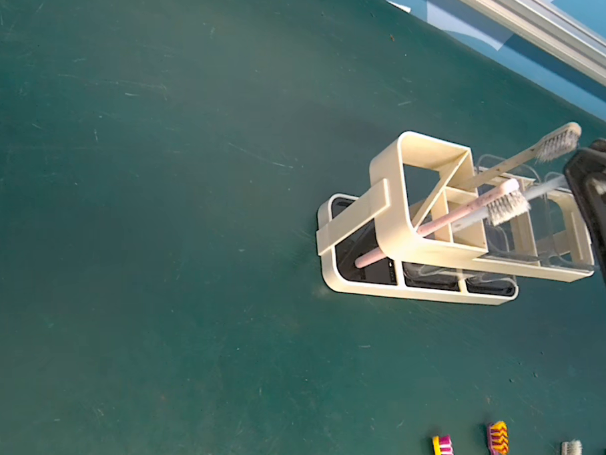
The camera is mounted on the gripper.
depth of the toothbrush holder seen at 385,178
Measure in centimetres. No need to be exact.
approx. 32 cm
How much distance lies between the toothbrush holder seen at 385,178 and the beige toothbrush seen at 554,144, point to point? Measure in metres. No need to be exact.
approx. 0.10 m
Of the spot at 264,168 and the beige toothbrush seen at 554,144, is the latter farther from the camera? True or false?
false
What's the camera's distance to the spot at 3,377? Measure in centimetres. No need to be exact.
approx. 25 cm
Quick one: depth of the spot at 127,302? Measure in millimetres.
approx. 302 mm
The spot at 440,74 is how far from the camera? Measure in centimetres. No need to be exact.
approx. 56 cm
